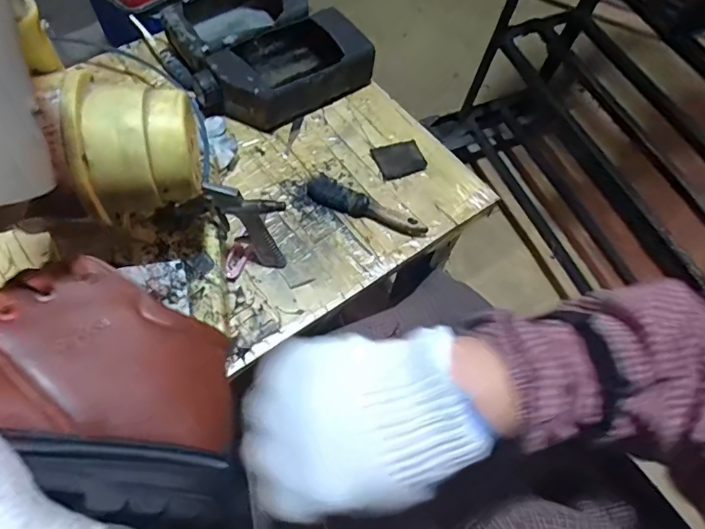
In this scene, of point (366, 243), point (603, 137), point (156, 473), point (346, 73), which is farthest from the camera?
point (603, 137)

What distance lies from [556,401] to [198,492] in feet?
0.662

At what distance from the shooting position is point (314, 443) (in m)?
0.243

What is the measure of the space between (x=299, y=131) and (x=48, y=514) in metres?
0.520

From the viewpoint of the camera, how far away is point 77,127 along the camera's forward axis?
1.094ft

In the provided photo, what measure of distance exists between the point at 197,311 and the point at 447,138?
91.9cm

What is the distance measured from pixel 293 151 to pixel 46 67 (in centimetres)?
31.0

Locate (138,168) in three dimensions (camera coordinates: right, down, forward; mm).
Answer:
(-163, -73, 358)

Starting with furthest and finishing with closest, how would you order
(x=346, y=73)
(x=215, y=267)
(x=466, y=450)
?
(x=346, y=73)
(x=215, y=267)
(x=466, y=450)

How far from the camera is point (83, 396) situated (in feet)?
0.847

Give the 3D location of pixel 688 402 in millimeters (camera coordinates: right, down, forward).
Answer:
(177, 73, 265)

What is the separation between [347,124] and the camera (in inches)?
25.32

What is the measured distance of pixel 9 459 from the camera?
0.667 ft

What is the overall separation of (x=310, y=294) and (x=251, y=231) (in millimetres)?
93

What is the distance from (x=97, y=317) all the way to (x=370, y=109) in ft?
1.580

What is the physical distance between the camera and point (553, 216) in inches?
48.21

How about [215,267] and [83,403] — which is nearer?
[83,403]

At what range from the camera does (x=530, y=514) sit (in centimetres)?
33.4

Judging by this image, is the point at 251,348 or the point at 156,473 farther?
the point at 251,348

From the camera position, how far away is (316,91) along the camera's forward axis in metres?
0.618

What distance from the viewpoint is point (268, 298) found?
51.4 cm

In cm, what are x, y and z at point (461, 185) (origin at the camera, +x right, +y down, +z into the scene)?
(13.6, -9.8, 60.9)

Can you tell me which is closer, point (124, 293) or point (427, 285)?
point (124, 293)
